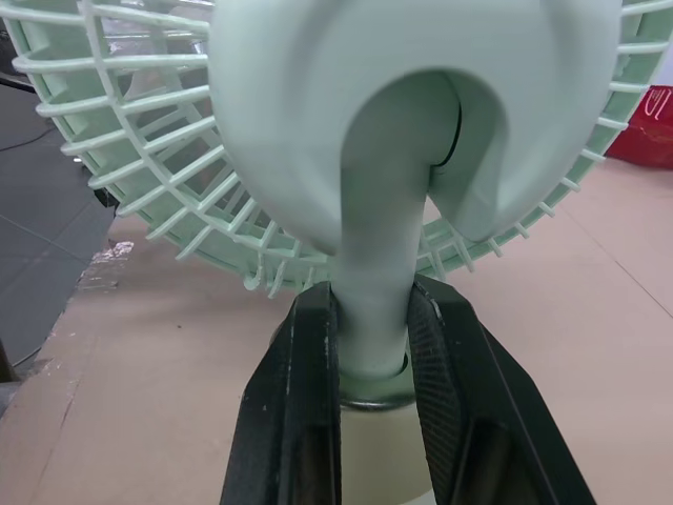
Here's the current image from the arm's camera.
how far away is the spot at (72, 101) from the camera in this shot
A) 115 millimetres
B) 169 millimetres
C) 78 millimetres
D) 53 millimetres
C) 78 millimetres
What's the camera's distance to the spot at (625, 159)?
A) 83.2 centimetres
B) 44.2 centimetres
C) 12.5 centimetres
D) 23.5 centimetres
B) 44.2 centimetres
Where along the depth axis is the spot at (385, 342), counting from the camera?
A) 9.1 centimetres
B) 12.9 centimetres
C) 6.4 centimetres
A) 9.1 centimetres
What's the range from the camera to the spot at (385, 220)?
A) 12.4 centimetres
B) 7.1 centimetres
B) 7.1 centimetres
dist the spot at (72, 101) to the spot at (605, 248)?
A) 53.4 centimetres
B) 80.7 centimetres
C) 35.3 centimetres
C) 35.3 centimetres
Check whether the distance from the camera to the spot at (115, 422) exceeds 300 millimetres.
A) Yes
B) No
B) No
